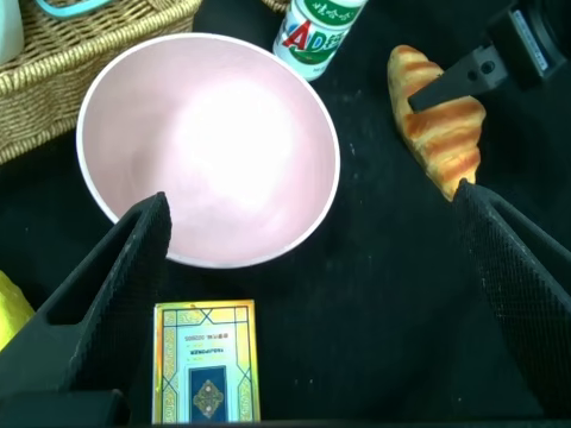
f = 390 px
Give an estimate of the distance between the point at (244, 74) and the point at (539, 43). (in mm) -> ~190 mm
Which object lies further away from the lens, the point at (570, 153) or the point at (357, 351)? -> The point at (570, 153)
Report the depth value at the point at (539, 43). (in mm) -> ~242 mm
